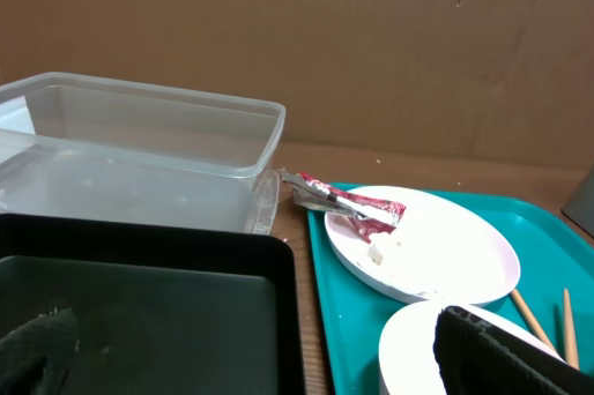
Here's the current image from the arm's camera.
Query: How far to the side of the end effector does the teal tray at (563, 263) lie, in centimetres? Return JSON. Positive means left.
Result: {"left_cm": -32.1}
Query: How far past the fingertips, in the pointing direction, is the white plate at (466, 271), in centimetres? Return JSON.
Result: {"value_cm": 21.5}
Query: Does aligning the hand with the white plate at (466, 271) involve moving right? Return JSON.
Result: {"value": true}
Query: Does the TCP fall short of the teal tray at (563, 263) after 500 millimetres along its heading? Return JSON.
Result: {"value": false}
